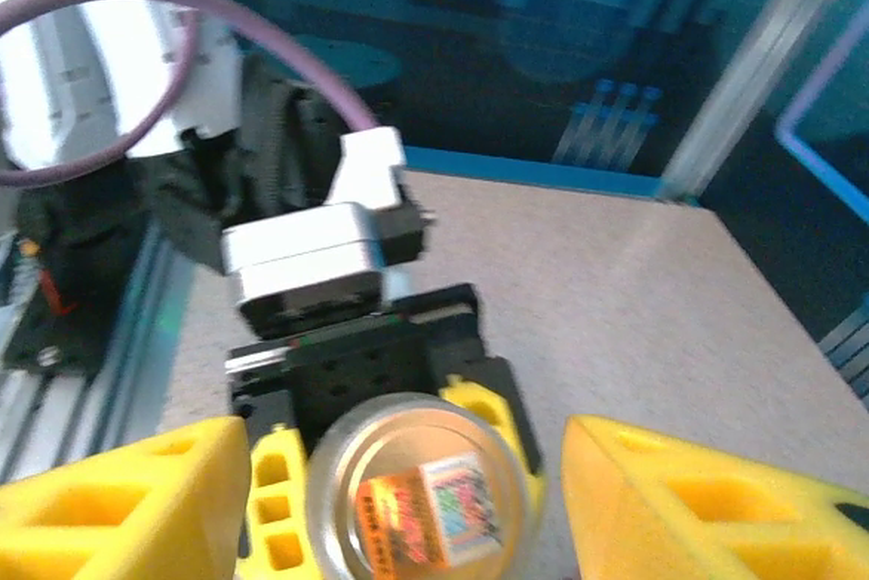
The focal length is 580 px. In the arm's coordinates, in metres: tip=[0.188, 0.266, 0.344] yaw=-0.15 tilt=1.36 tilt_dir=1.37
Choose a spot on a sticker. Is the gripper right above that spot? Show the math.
Sticker: pixel (426, 516)
Where the gripper would land: (366, 529)
Error right in the image ≈ 0.012 m
Error up in the image ≈ 0.003 m
Image right, in the arm's axes = (cos(yaw), sin(yaw)) = (cos(-0.15), sin(-0.15)) = (0.989, -0.149)
Image up, in the arm's axes = (-sin(yaw), cos(yaw)) = (0.149, 0.989)
Move = error right × image right + error up × image up = 0.012 × (0.989, -0.149) + 0.003 × (0.149, 0.989) = (0.012, 0.001) m
New position = tip + move = (0.188, 0.266) + (0.012, 0.001) = (0.200, 0.267) m
Length of the move = √(0.012² + 0.001²) = 0.012 m
Lined up (within 0.02 m)? 0.012 < 0.02, so yes
